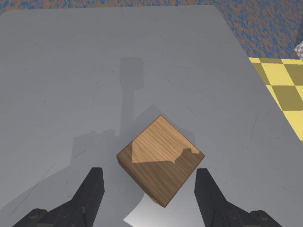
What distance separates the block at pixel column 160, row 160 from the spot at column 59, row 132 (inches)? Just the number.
5.3

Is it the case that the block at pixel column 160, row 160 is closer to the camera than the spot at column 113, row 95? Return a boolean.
True

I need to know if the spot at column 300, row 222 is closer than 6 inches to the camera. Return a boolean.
False

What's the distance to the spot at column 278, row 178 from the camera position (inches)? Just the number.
8.5

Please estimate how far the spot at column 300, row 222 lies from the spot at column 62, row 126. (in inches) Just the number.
12.5

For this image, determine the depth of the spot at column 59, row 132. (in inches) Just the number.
7.9

